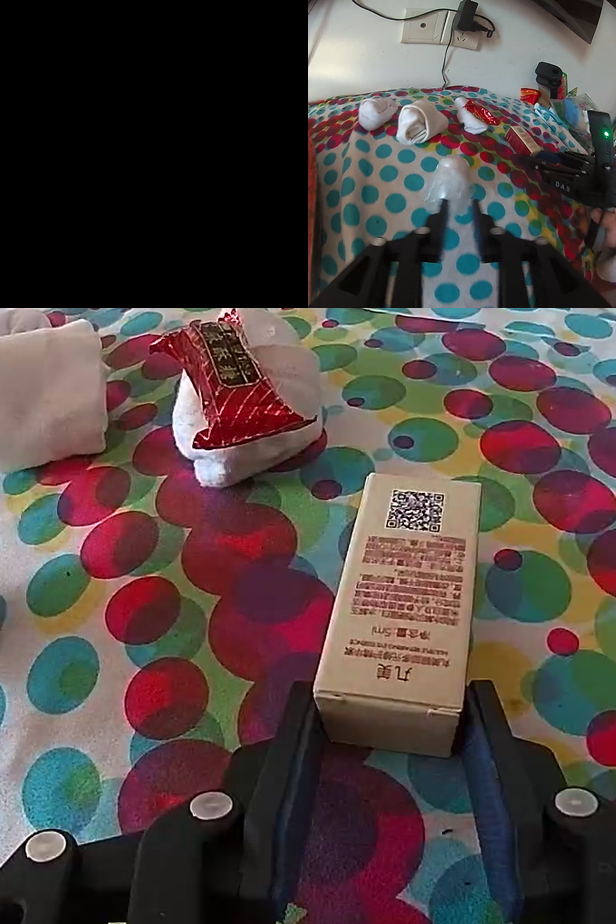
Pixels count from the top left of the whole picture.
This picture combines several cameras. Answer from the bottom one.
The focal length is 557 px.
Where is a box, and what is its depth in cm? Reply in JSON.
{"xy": [406, 596], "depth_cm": 11.6}
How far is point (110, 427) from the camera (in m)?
0.205
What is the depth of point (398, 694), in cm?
10.4
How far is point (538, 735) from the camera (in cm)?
12.5
